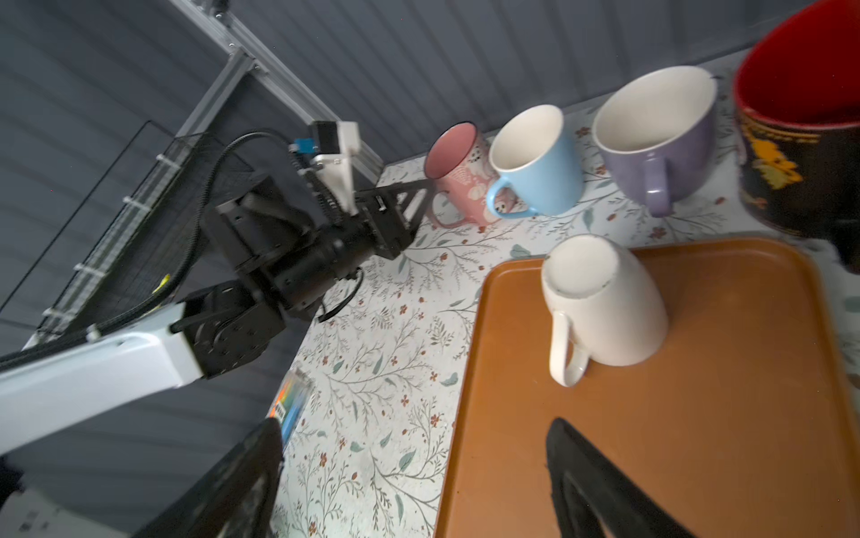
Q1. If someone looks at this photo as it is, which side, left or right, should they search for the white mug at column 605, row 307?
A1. right

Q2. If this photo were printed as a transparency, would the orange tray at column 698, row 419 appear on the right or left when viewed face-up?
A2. right

